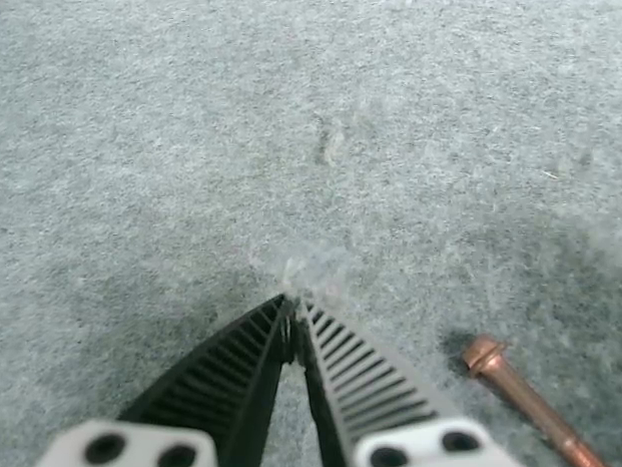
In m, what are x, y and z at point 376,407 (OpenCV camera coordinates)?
(0.012, 0.032, 0.084)

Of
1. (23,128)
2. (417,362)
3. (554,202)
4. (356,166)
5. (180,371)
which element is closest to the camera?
(180,371)

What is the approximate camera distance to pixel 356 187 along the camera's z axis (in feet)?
0.81

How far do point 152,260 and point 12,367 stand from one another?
0.252 ft

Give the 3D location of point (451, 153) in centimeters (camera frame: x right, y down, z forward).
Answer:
(7.9, -4.5, 25.6)

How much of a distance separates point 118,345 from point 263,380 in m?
0.13

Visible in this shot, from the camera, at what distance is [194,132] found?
0.953 feet

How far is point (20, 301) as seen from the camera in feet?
0.74

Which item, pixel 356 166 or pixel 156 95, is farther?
pixel 156 95

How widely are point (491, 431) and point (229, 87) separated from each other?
26.1cm

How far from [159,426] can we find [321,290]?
0.14 metres

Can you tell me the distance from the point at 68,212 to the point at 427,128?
0.21 metres

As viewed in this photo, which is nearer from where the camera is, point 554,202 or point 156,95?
point 554,202

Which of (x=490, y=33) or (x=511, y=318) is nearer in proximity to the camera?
(x=511, y=318)

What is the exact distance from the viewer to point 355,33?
342 millimetres

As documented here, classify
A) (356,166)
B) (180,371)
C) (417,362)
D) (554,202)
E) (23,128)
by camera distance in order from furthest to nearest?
1. (23,128)
2. (356,166)
3. (554,202)
4. (417,362)
5. (180,371)

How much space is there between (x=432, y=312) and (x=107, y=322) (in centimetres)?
15.0

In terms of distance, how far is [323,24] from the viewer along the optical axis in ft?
1.17

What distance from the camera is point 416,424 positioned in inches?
3.13

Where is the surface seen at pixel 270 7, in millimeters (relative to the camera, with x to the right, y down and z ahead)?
(-33, -189, 379)

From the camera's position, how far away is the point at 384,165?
256mm

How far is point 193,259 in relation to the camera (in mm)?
230

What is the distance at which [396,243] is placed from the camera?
0.22 m
